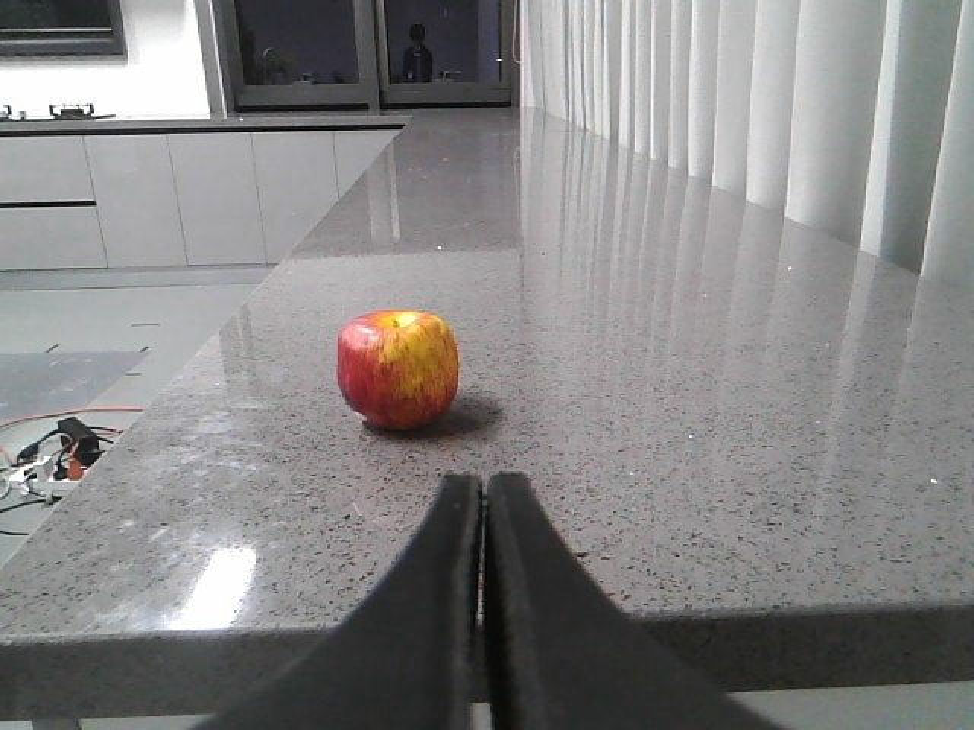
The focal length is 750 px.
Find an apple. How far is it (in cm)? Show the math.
Pixel: (397, 356)
Edges: (338, 370), (458, 370)
Apparent size = 458 − 338 = 120 px
True size ≈ 6.9 cm
Depth = focal length × true size / apparent size = 750 × 6.9 / 120 = 43.1 cm
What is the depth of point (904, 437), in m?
0.42
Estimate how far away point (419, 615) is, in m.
0.08
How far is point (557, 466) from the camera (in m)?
0.40
